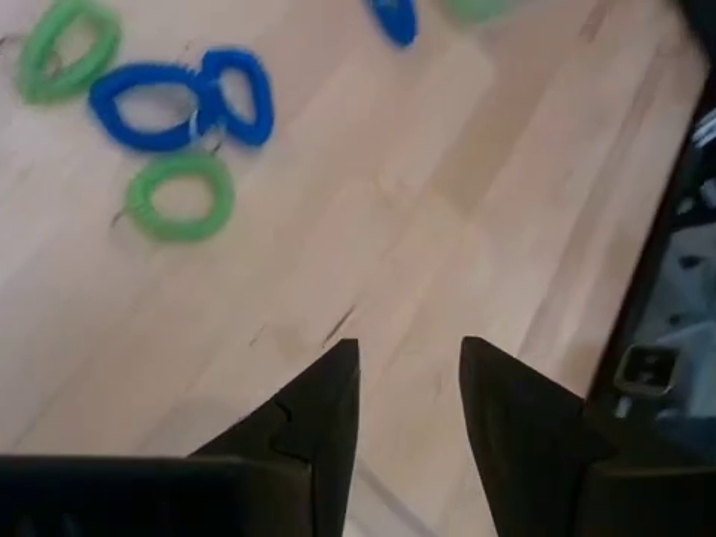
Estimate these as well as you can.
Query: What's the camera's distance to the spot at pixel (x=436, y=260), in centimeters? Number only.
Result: 33.9
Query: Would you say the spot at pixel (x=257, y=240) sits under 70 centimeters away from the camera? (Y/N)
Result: Y
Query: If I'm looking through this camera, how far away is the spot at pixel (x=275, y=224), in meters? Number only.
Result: 0.277
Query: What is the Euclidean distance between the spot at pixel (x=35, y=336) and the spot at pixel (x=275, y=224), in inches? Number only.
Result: 5.1
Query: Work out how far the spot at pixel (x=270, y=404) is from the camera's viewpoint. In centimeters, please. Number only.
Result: 7.0
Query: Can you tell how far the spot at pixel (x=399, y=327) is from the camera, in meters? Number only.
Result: 0.317
